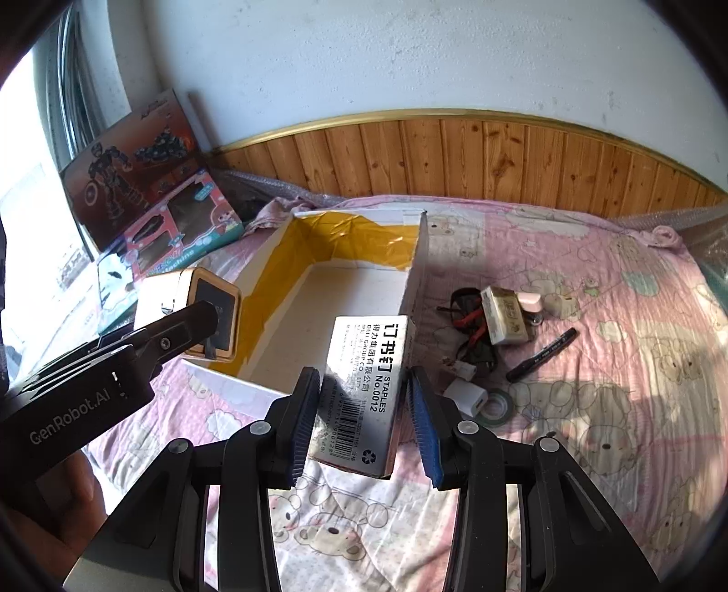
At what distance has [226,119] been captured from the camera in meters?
0.626

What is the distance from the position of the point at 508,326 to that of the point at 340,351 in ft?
0.904

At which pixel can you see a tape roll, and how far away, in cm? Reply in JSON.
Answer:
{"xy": [496, 403], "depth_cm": 28.5}

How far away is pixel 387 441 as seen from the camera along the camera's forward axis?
9.7 centimetres

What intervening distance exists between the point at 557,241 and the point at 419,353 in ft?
1.300

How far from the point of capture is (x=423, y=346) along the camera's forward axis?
0.368 m

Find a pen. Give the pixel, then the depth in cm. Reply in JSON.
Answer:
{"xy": [542, 355], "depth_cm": 30.3}

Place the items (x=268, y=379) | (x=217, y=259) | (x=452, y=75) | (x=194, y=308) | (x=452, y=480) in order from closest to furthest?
(x=452, y=480) < (x=194, y=308) < (x=268, y=379) < (x=452, y=75) < (x=217, y=259)

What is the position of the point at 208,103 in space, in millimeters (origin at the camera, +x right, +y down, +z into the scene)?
(-454, -592, 591)

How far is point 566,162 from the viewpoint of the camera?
43.0 centimetres

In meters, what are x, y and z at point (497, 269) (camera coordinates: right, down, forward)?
(0.238, -0.055, 0.444)

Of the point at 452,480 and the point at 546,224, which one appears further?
the point at 546,224

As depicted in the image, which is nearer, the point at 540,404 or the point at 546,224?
the point at 540,404

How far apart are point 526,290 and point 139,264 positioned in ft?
2.857

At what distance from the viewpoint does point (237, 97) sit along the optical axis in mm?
566

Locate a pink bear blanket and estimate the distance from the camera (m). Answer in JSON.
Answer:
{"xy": [592, 319], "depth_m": 0.327}

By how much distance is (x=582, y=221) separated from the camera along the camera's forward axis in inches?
19.22

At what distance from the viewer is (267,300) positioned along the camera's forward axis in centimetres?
41.8

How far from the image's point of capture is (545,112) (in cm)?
38.2

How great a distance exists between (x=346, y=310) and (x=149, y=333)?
35.6 cm

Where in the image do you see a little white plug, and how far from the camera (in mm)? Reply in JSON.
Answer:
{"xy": [467, 394], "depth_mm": 282}
